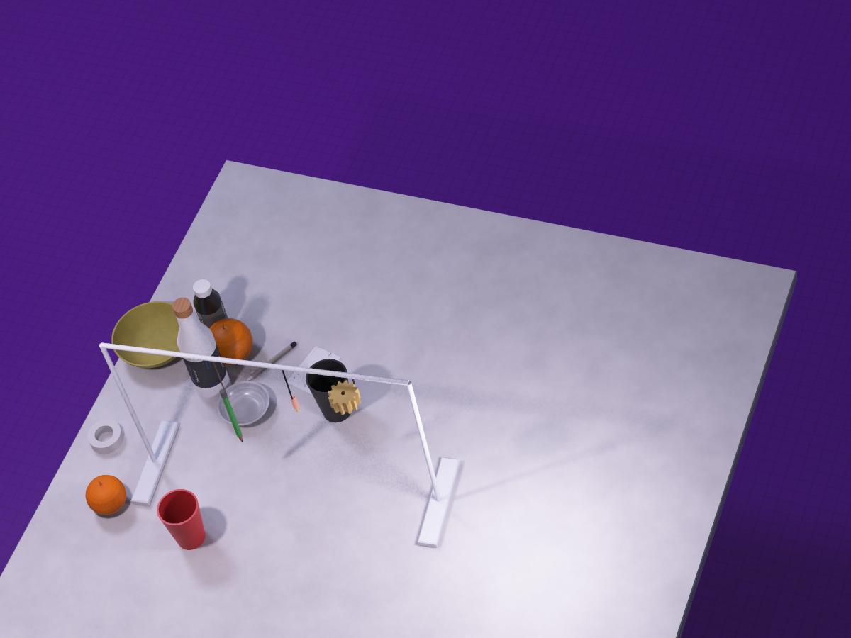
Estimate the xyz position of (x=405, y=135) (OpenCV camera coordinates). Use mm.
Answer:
(-47, -430, 4714)

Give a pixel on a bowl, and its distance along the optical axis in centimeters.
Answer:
[147,333], 348.2 centimeters

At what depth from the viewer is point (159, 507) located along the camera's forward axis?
315.7 centimetres

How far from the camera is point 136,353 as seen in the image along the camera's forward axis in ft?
11.347

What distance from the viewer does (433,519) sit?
316.4 cm

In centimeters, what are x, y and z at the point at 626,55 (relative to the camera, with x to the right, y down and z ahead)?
(47.7, -62.6, 476.8)

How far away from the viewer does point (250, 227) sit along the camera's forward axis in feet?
11.815

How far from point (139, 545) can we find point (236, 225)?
0.667 meters

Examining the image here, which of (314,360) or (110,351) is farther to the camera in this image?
(110,351)

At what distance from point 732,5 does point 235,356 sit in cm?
196.7

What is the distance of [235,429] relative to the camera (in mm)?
3144

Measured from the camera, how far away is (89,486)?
3245 millimetres

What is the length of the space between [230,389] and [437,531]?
1.512 ft

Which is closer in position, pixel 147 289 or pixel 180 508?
pixel 180 508

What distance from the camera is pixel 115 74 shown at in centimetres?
497.8

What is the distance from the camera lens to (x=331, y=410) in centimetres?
328.2

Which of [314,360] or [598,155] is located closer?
[314,360]

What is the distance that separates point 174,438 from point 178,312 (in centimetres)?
24.8
